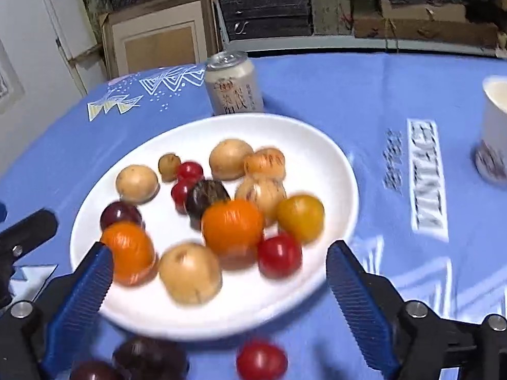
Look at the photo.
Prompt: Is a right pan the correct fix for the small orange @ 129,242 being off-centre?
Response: No

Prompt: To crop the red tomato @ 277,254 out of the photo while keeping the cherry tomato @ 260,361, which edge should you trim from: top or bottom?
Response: Top

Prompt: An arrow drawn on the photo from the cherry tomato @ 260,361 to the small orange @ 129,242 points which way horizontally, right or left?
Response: Left

